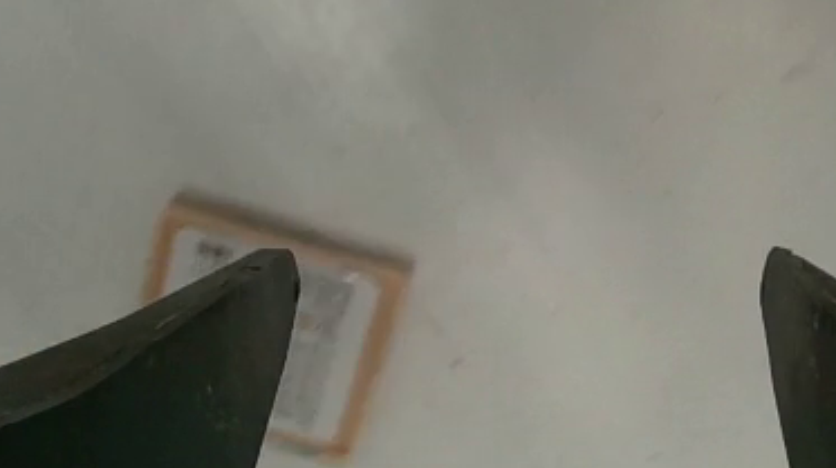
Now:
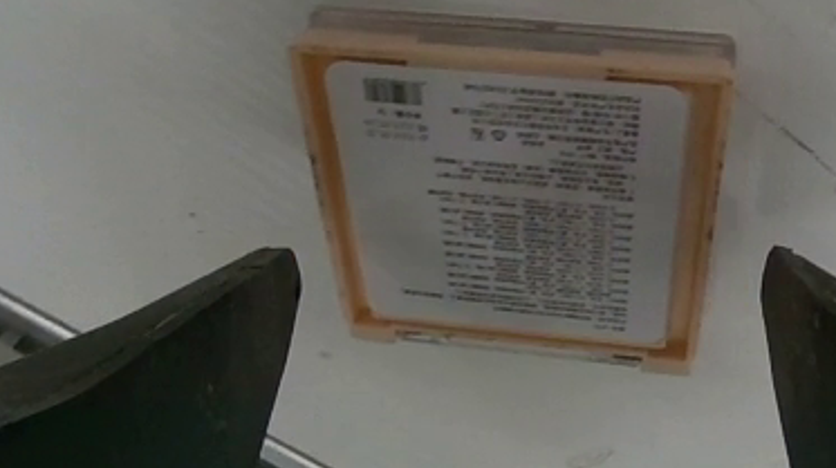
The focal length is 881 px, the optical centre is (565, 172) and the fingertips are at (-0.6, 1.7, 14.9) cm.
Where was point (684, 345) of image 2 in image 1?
[347, 442]
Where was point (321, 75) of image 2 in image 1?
[172, 234]
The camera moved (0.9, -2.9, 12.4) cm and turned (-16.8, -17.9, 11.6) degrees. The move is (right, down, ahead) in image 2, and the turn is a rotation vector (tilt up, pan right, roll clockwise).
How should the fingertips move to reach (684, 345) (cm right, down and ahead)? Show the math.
Match in image 1: (347, 442)
Lens distortion: small
With the camera's turn undone = (347, 442) rotated by (16.8, 17.9, -11.6) degrees = (660, 181)
Shift in y = 181 − 345 = -164 px
Pixels from centre = 181 − 172 = 9 px
Depth = (focal length × move down − pixels from centre × move ahead) ÷ shift = (881 × (-2.9) − 9 × 12.4) ÷ (-164) = (-2554.9 − 111.6) ÷ (-164) = -2666.5 ÷ (-164) = 16.3 cm
Right of the camera = (x − centre x) × depth ÷ focal length = (684 − 565) × 16.3 ÷ 881 = 2.2 cm
Down from the camera = (y − centre y) × depth ÷ focal length = (345 − 172) × 16.3 ÷ 881 = 3.2 cm
From the fingertips = (right, down, depth) − fingertips = (2.2, 3.2, 16.3) − (-0.6, 1.7, 14.9) = (2.8, 1.5, 1.4) cm
Between the fingers? no
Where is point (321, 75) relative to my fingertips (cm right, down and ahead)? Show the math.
Match in image 1: (172, 234)
Lens distortion: small
With the camera's turn undone = (172, 234) rotated by (16.8, 17.9, -11.6) degrees = (461, 24)
Shift in x = 461 − 321 = 140 px
Pixels from centre = 461 − 565 = -104 px
Depth = (focal length × move right − pixels from centre × move ahead) ÷ shift = (881 × 0.9 − (-104) × 12.4) ÷ 140 = (792.9 − (-1289.6)) ÷ 140 = 2082.5 ÷ 140 = 14.9 cm
Right of the camera = (x − centre x) × depth ÷ focal length = (321 − 565) × 14.9 ÷ 881 = -4.1 cm
Down from the camera = (y − centre y) × depth ÷ focal length = (75 − 172) × 14.9 ÷ 881 = -1.6 cm
From the fingertips = (right, down, depth) − fingertips = (-4.1, -1.6, 14.9) − (-0.6, 1.7, 14.9) = (-3.5, -3.3, 0.0) cm
Between the fingers? no
